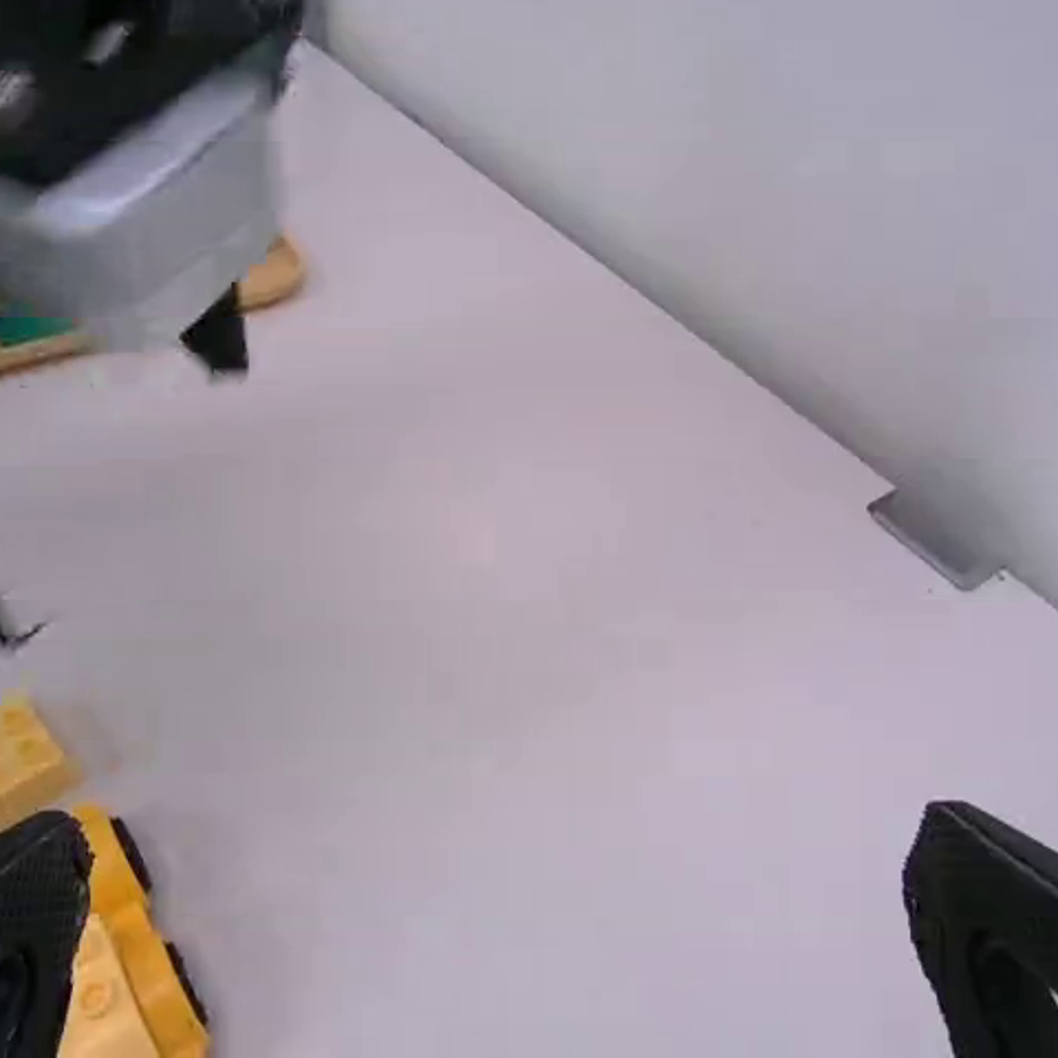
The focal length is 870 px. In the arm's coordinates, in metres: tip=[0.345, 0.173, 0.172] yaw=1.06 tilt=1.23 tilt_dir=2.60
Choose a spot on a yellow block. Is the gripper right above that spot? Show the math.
Yellow block: at (3, 759)
Where the gripper would land: below the picture
Offset right in the picture: about -0.161 m
Offset up in the picture: about 0.114 m
Picture right, in the arm's axes = (cos(yaw), sin(yaw)) = (cos(1.06), sin(1.06)) = (0.489, 0.872)
Picture up, in the arm's axes = (-sin(yaw), cos(yaw)) = (-0.872, 0.489)
Move = offset right * picture right + offset up * picture up = -0.161 * (0.489, 0.872) + 0.114 * (-0.872, 0.489) = (-0.178, -0.085) m
Goal = tip + move = (0.345, 0.173) + (-0.178, -0.085) = (0.167, 0.088) m
Distance to move = sqrt((-0.178)^2 + (-0.085)^2) = 0.197 m
Lined up (within 0.02 m)? 0.197 >= 0.02, so no
